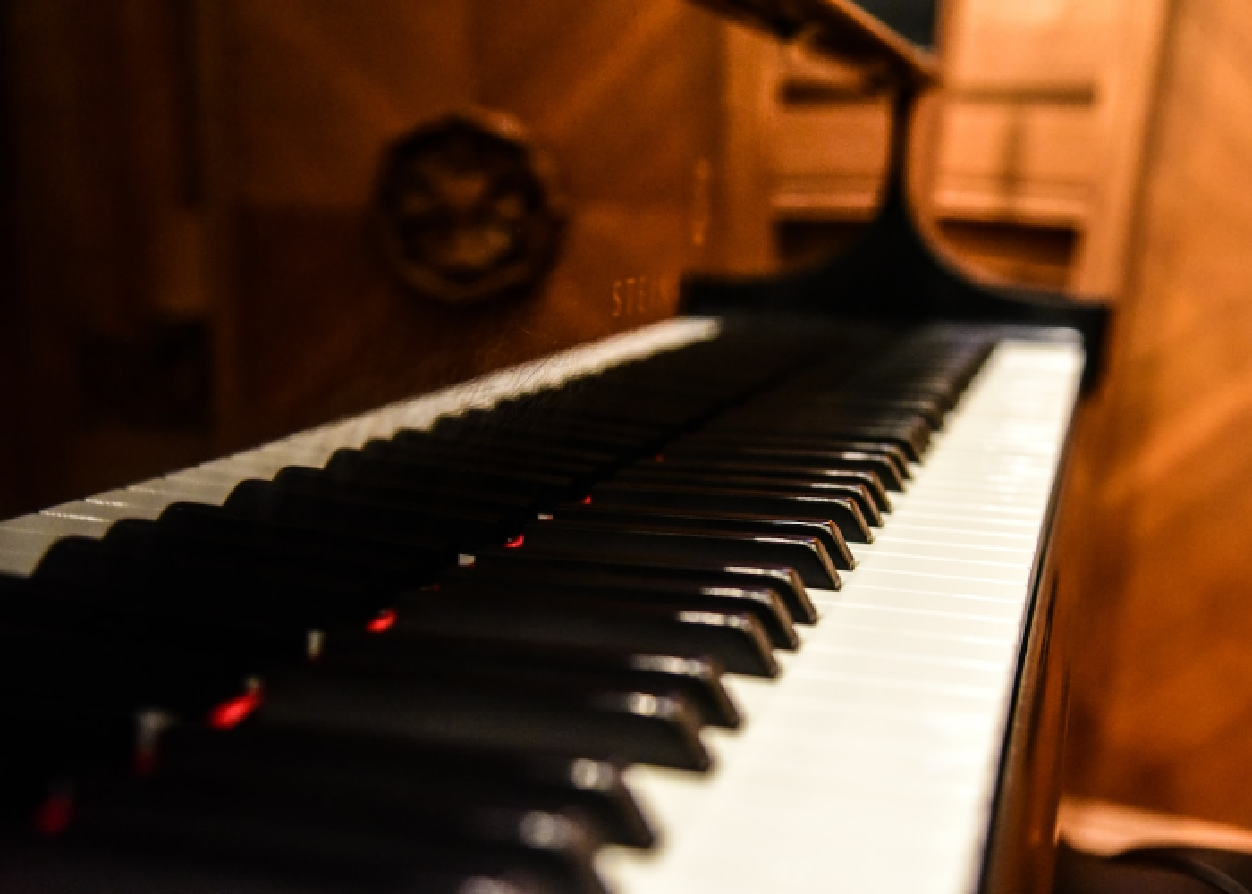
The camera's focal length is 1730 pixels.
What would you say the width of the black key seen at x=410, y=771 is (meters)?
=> around 0.009 meters
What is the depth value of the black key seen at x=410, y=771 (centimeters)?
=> around 32.7 centimeters
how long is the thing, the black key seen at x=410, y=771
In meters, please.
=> around 0.090 meters
